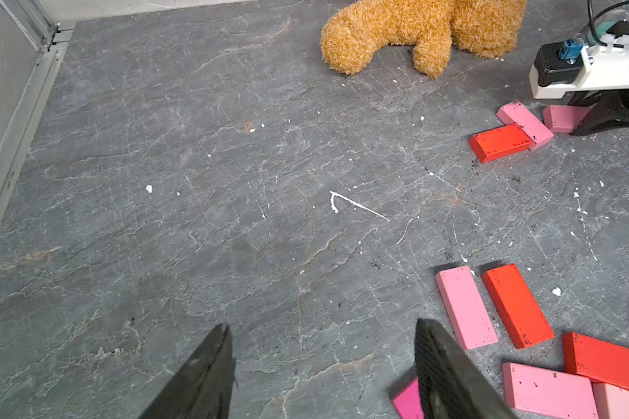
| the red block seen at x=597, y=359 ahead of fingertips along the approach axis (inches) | 3.7 |
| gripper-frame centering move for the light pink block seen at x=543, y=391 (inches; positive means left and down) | [-6.3, 6.4] |
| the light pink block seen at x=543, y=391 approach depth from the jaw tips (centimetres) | 7.8 |
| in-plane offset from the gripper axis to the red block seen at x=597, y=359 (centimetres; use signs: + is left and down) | [-21.0, 15.2] |
